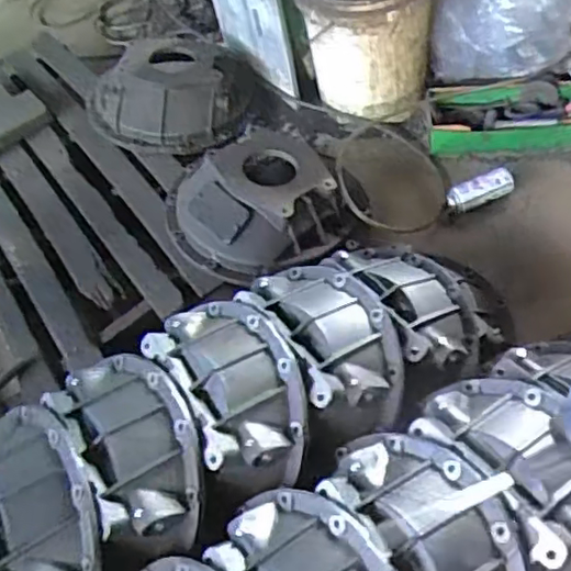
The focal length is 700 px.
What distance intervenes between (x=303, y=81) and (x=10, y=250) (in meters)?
0.881

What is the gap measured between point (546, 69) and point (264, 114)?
713 millimetres

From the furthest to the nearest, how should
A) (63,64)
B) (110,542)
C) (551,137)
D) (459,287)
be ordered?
(63,64), (551,137), (459,287), (110,542)

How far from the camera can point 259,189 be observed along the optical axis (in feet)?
4.788

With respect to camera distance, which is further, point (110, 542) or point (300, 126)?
point (300, 126)

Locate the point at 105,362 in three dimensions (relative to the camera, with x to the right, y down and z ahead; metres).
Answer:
(-0.299, 0.129, 1.176)

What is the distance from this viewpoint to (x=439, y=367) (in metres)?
1.146

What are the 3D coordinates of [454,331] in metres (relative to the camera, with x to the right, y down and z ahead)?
(0.289, 0.078, 1.187)

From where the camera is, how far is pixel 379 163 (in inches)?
67.61

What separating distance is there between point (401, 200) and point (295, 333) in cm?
60.7

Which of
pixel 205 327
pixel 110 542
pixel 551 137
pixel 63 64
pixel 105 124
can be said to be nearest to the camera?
pixel 110 542

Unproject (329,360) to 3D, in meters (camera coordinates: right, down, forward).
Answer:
(0.071, 0.119, 1.101)

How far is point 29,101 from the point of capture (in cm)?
199.0

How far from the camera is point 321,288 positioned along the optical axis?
121.1cm

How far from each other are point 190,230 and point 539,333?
2.457 ft

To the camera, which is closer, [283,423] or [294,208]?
[283,423]

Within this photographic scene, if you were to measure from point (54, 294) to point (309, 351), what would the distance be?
665 mm

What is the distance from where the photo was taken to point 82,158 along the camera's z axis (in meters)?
1.761

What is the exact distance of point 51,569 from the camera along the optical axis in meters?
0.960

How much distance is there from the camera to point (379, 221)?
5.070 feet

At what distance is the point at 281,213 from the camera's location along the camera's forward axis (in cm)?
142.8

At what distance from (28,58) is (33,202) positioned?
69.5cm

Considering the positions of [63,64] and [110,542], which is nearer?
[110,542]
